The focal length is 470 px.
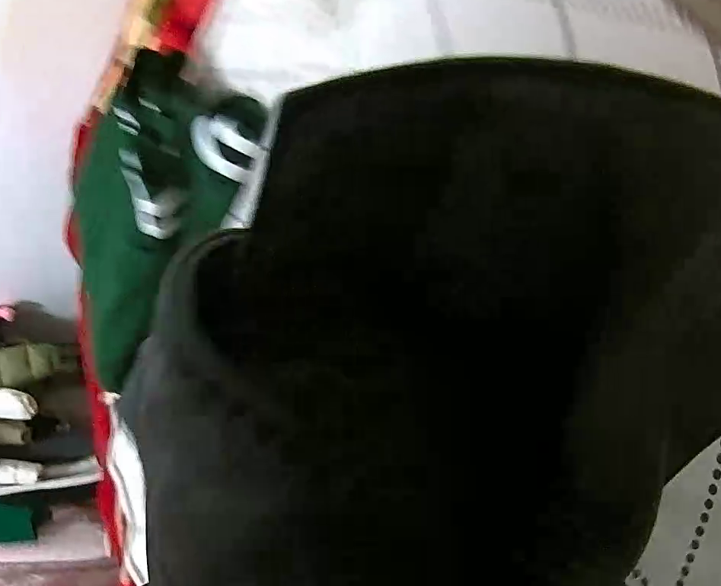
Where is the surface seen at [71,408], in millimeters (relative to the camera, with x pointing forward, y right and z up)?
(1703, -1238, -469)

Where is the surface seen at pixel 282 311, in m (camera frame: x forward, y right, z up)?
(0.082, -0.014, -0.003)

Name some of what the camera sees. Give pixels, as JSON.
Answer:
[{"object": "jacket", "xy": [445, 351]}]

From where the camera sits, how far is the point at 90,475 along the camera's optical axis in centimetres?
127.6

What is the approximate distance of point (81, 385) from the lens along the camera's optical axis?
1786 mm

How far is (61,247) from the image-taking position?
1356 millimetres

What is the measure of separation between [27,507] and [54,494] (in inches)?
4.78

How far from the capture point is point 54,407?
1.656 m

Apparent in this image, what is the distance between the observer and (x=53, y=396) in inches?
65.95

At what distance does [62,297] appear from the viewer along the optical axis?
1.585 meters

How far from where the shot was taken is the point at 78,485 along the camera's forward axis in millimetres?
1268

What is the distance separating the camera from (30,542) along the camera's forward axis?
1.127m
